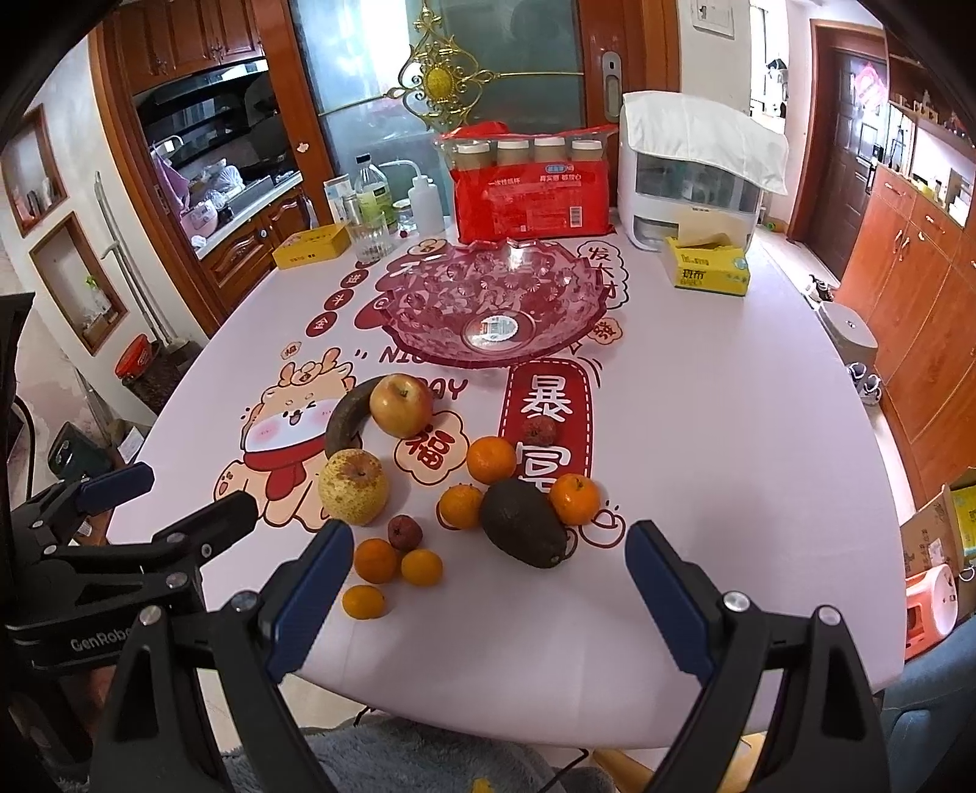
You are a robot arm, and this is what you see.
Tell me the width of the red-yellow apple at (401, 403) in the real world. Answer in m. 0.064 metres
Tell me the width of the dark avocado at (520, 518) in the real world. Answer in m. 0.054 metres
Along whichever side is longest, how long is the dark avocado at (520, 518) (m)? 0.083 metres
